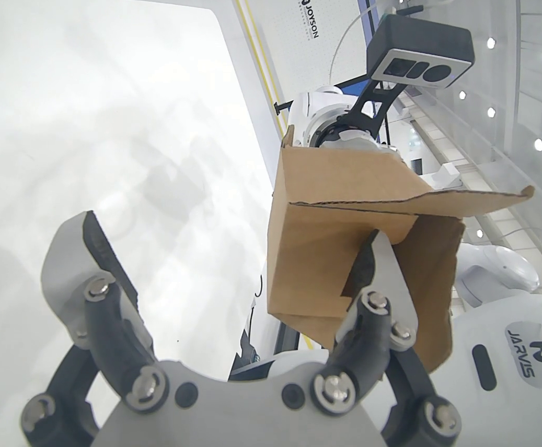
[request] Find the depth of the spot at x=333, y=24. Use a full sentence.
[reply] Measured from the camera, the spot at x=333, y=24 is 242.1 cm away.
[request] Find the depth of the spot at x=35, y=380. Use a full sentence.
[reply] Measured from the camera, the spot at x=35, y=380 is 17.0 cm away.
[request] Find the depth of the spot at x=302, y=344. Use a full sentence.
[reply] Measured from the camera, the spot at x=302, y=344 is 268.1 cm away.
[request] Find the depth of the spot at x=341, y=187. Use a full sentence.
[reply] Measured from the camera, the spot at x=341, y=187 is 12.8 cm away.
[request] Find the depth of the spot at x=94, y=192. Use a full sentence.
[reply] Measured from the camera, the spot at x=94, y=192 is 24.4 cm away.
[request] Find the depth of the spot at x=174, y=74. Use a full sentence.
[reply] Measured from the camera, the spot at x=174, y=74 is 39.7 cm away.
